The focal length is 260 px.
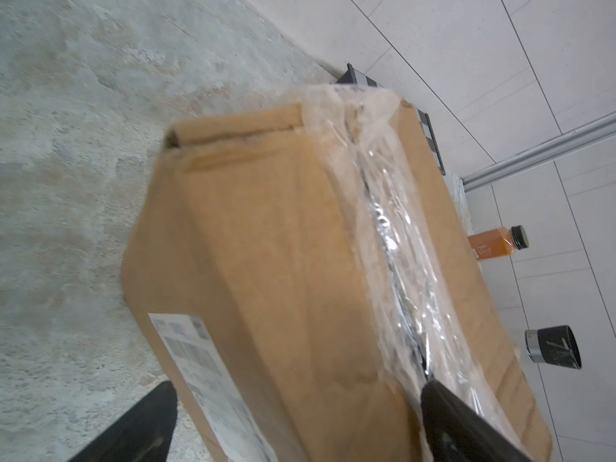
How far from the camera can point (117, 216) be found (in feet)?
0.58

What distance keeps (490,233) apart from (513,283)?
198 mm

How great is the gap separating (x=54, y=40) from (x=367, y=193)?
248 mm

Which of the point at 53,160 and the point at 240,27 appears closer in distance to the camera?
the point at 53,160

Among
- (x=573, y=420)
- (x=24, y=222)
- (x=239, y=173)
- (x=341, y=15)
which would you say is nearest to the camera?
(x=239, y=173)

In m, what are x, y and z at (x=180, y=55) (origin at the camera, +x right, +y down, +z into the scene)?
(-0.121, -0.155, 0.249)

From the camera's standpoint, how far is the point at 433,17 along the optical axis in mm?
392

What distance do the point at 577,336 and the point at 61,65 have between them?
86.2 cm

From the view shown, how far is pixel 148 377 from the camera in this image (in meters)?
0.16

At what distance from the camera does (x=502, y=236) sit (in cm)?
50.7

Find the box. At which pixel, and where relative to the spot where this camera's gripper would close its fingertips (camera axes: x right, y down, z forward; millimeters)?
(280, 260), offset (-3, -48, -19)

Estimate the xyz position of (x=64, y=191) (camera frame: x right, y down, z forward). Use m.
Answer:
(-0.157, -0.024, 0.162)

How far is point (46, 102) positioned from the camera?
0.17 metres

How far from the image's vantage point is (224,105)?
0.27 m

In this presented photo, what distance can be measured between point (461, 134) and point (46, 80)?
678mm

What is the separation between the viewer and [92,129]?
0.18m

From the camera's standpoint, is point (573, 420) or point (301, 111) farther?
point (573, 420)

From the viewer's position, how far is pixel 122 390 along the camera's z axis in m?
0.15
